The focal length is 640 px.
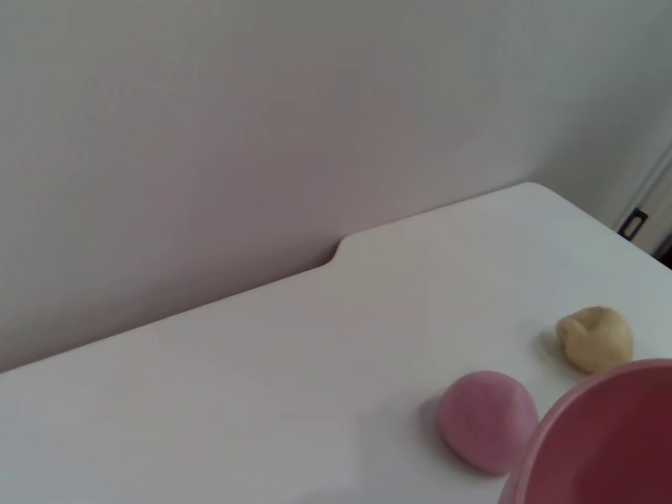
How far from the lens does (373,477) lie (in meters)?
0.373

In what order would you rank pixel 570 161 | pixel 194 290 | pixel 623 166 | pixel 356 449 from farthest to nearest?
pixel 623 166
pixel 570 161
pixel 194 290
pixel 356 449

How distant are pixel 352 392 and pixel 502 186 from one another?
17.52 inches

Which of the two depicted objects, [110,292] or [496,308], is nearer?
[110,292]

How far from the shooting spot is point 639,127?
3.459ft

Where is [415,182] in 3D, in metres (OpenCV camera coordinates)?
(0.082, -0.069, 0.609)

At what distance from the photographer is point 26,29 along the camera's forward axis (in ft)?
0.889

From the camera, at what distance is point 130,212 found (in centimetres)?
37.7

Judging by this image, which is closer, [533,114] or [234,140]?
[234,140]

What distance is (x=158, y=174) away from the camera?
0.373 meters

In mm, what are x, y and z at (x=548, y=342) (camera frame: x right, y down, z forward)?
(185, 75, 543)

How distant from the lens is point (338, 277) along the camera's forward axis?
0.523 metres

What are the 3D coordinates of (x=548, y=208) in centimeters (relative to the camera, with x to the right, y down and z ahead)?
(26.6, -5.6, 78.1)

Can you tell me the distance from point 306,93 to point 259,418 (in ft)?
0.683

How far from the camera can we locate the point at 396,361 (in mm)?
461

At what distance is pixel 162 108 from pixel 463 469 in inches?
10.99

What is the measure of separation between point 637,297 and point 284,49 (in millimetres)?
473

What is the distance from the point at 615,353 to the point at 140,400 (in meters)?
0.360

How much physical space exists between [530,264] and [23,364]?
469 mm

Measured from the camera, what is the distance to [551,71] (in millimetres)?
670

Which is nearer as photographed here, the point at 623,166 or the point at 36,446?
the point at 36,446

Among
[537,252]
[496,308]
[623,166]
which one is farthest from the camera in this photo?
[623,166]

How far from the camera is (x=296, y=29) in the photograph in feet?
1.241
